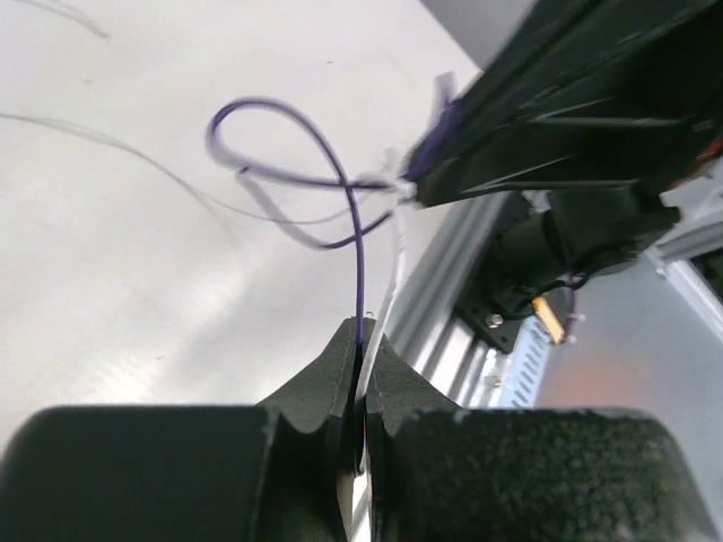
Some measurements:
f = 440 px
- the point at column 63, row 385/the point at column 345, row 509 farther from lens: The point at column 63, row 385
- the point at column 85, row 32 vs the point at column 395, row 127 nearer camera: The point at column 85, row 32
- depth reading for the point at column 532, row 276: 0.411 m
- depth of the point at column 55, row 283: 0.232 m
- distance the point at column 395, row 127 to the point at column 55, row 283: 0.318 m
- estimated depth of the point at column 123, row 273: 0.252 m
